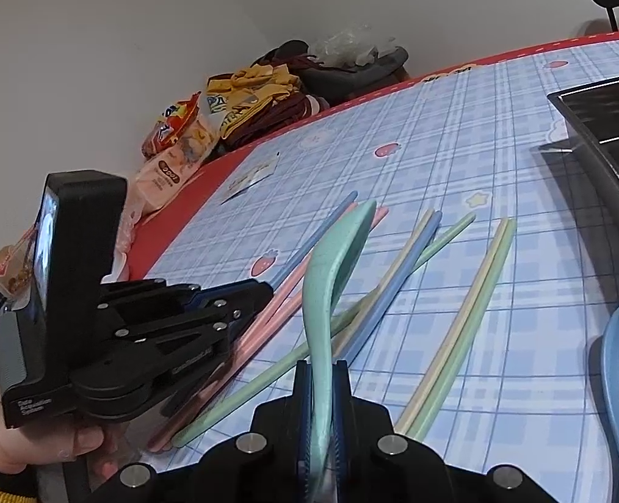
(1) The mint-green plastic spoon near [329, 271] is how far from the camera?
A. 0.20 m B. 0.13 m
Solution: B
(2) The surface at [113, 92] is how far from the camera?
A. 0.43 m B. 0.77 m
Solution: B
(3) The surface at [226, 414] is how far from the camera?
A. 0.38 m B. 0.73 m C. 0.20 m
Solution: C
